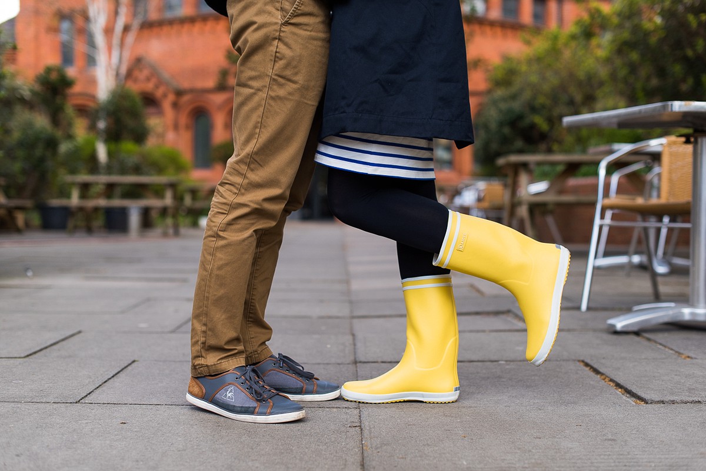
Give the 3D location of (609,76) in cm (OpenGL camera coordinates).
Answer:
(329, 204, -848)

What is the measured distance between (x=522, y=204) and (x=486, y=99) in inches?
584

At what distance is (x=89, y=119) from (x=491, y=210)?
958 centimetres

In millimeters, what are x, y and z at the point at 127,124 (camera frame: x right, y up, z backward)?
(-4837, 2390, -14180)

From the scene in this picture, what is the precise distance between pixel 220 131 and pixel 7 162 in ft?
47.6

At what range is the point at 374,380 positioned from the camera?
186 centimetres

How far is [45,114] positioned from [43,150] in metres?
2.57

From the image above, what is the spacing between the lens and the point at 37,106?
44.6 ft

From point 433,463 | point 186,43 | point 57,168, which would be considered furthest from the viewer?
point 186,43

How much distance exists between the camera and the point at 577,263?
225 inches

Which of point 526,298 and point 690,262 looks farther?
point 690,262

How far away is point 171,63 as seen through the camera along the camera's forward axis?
26.0 m

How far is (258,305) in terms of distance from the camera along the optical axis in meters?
1.86

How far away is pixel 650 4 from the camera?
6.89m

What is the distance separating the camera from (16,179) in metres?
11.1

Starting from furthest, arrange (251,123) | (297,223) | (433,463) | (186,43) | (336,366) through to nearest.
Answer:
(186,43), (297,223), (336,366), (251,123), (433,463)

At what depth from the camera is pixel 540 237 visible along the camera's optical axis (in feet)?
25.6

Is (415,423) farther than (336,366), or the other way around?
(336,366)

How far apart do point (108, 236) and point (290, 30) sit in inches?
364

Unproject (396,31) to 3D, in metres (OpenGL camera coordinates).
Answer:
(0.11, 0.50, -1.61)

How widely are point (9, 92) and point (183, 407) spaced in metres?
10.2

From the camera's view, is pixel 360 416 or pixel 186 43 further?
pixel 186 43

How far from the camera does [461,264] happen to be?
1.74m
